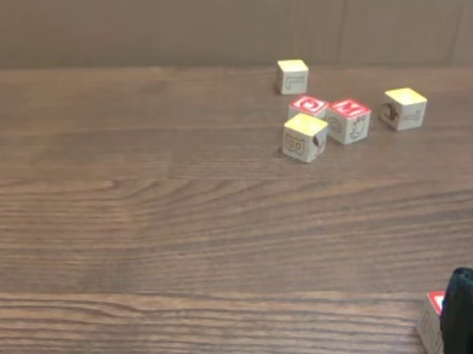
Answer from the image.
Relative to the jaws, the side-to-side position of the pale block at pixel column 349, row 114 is 14.5 centimeters to the right.
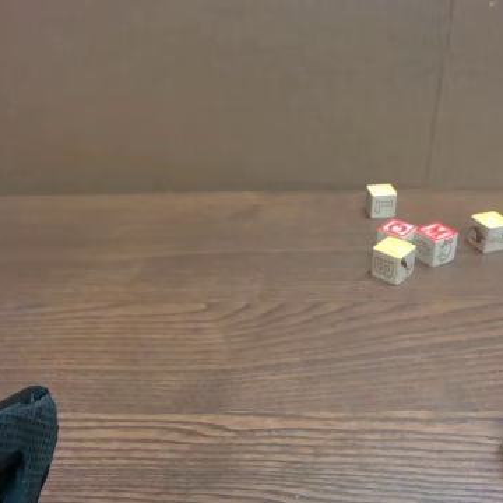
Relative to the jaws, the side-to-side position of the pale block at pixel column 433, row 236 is 13.9 centimeters to the right.
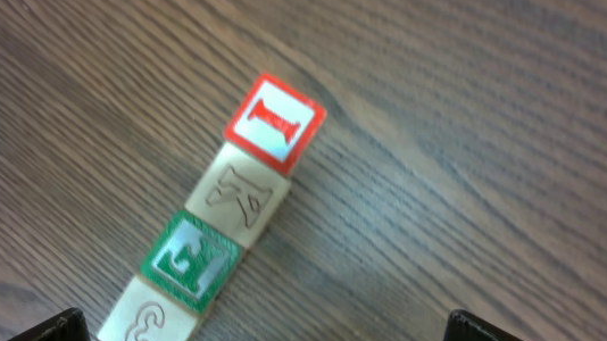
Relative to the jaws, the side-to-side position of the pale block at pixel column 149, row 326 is 4.3 centimeters to the left.
